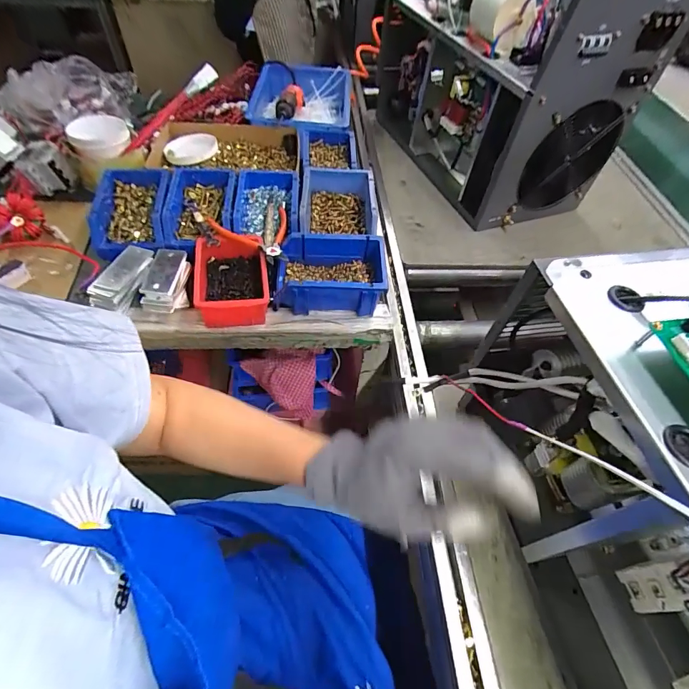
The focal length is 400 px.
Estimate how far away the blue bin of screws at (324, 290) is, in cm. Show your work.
Endpoints: (276, 276), (387, 276)
Actual size: about 16.5 cm
Apparent size = 387 - 276 = 111 px
Depth = focal length * actual size / apparent size = 400 * 16.5 / 111 = 59.5 cm
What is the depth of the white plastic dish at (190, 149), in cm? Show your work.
Endpoints: (163, 155), (218, 143)
Actual size: about 10.9 cm
Apparent size = sqrt((218 - 163)^2 + (155 - 143)^2) = 56 px
Depth = focal length * actual size / apparent size = 400 * 10.9 / 56 = 77.9 cm
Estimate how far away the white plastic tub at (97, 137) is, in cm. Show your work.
Endpoints: (65, 136), (131, 136)
Actual size: about 11.4 cm
Apparent size = 131 - 65 = 66 px
Depth = focal length * actual size / apparent size = 400 * 11.4 / 66 = 69.1 cm
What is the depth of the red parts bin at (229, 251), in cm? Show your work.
Endpoints: (222, 236), (222, 328)
Actual size: about 13.5 cm
Apparent size = 328 - 236 = 92 px
Depth = focal length * actual size / apparent size = 400 * 13.5 / 92 = 58.7 cm
